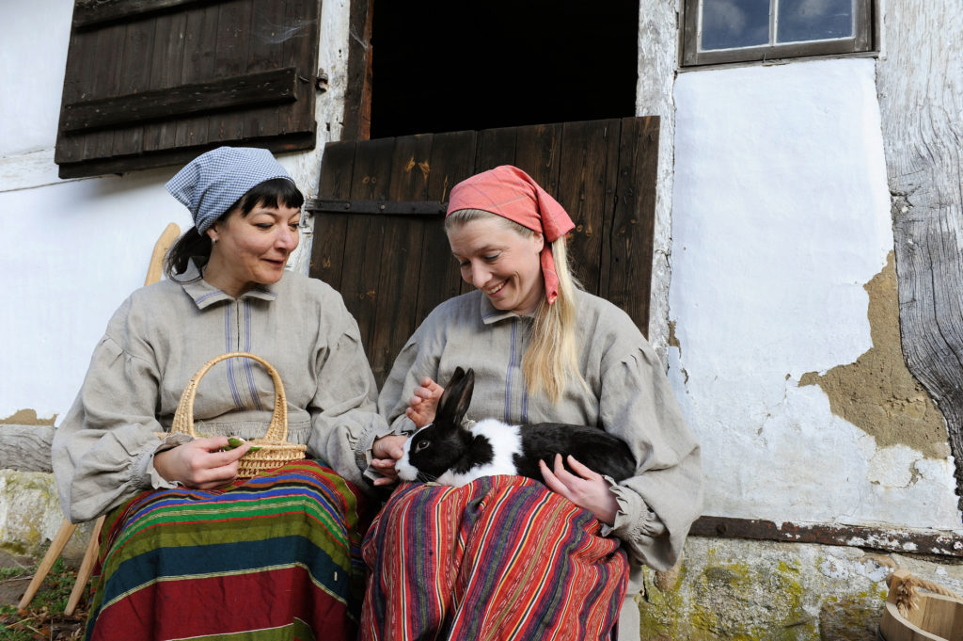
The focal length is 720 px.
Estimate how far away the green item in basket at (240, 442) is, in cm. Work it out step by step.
Edges: (227, 443), (263, 447)
True size ~ 11.4 cm
Size in the image = sqrt((263 - 227)**2 + (447 - 443)**2) = 36 px
Depth = focal length * true size / size in the image = 720 * 11.4 / 36 = 228.0 cm
